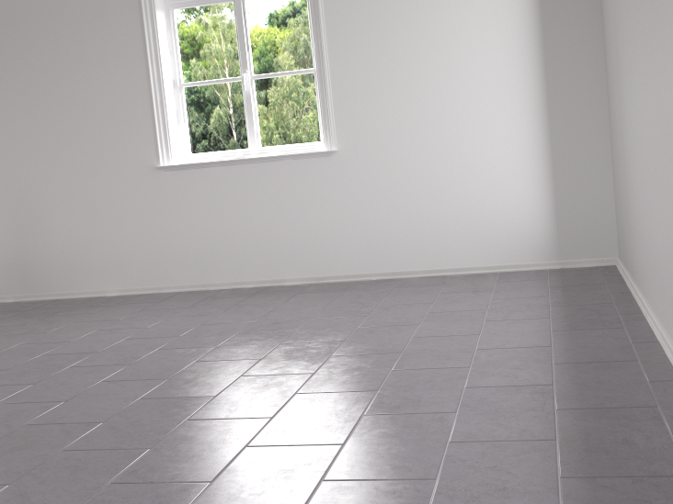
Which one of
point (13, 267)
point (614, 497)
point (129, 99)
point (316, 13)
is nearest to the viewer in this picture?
point (614, 497)

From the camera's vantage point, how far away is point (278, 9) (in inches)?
213

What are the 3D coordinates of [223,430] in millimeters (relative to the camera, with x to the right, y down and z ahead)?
(-356, 567, 2653)

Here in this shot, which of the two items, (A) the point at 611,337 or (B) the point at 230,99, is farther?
(B) the point at 230,99

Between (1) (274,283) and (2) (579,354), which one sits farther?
(1) (274,283)

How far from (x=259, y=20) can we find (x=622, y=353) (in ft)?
11.5

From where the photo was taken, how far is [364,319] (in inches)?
162

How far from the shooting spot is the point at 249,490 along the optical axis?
2.15 metres

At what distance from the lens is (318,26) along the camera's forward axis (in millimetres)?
5145

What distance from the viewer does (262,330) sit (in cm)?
409

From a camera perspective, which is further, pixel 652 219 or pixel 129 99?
pixel 129 99

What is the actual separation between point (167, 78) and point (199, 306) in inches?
64.3

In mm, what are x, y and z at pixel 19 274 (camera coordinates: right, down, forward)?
(-2228, 151, 5917)

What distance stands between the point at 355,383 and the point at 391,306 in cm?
139

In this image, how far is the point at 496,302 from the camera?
4.17 metres

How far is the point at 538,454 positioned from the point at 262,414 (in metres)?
0.99

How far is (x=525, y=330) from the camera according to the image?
11.6ft

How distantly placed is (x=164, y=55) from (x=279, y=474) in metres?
3.93

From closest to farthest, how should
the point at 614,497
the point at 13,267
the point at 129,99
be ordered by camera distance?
the point at 614,497 → the point at 129,99 → the point at 13,267

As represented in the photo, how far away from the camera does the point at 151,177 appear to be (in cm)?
557

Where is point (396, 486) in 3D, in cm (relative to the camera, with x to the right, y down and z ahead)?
(15, 59, 207)

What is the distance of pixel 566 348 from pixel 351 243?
2.32m

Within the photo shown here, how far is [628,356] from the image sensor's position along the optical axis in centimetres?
296
